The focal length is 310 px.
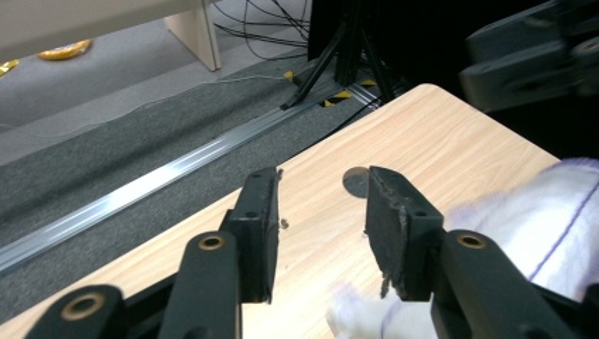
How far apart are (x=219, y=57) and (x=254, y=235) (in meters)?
1.693

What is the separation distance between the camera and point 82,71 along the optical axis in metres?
1.487

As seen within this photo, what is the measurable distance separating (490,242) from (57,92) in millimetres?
1780

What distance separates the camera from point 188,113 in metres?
1.340

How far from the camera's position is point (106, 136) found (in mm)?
1236

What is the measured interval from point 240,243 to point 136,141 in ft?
4.335

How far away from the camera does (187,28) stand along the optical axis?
152.6 centimetres

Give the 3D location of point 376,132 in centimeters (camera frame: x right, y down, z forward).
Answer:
(11.2, -5.5, 44.5)

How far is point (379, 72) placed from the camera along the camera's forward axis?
1300mm

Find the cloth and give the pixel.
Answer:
(543, 218)

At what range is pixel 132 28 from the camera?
1751mm

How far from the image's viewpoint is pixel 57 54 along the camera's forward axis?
1504 mm

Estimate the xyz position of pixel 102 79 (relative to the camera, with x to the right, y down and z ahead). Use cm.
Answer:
(-94.2, -43.0, 145.5)

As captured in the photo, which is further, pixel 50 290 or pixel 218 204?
pixel 50 290

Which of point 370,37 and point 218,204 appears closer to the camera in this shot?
point 218,204

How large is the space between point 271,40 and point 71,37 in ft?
3.108

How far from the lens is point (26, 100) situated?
1.336 metres

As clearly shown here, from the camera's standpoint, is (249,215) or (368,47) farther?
(368,47)
